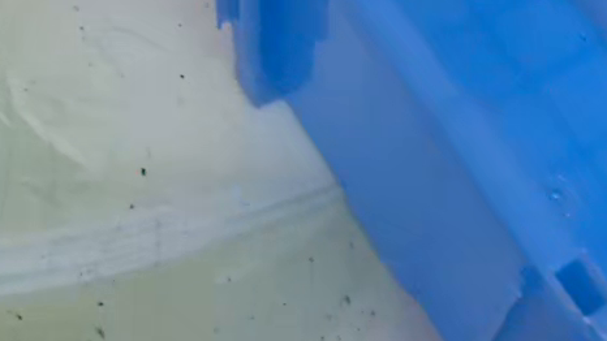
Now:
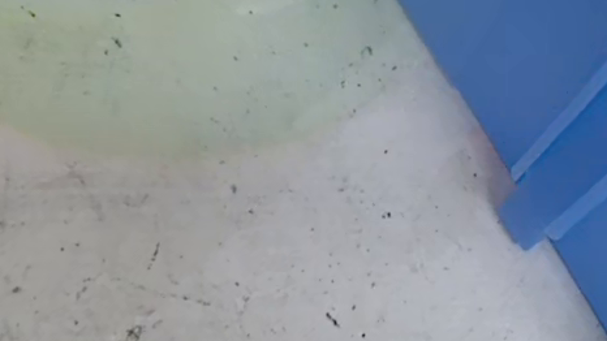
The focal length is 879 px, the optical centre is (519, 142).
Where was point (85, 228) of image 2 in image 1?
out of view
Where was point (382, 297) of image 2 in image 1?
out of view
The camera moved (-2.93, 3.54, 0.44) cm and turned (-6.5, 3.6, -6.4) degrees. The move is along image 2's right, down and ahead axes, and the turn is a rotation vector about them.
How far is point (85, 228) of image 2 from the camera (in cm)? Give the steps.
In image 1: out of view, so can't triangulate
Depth by eye ≈ 23.2 cm
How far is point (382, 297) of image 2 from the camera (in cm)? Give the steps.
In image 1: out of view, so can't triangulate
Depth by eye ≈ 25.2 cm
